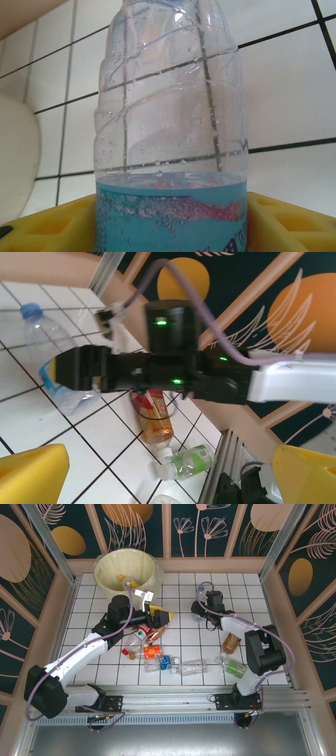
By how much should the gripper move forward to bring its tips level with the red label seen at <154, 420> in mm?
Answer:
299 mm.
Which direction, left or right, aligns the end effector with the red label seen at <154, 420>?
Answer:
Left.
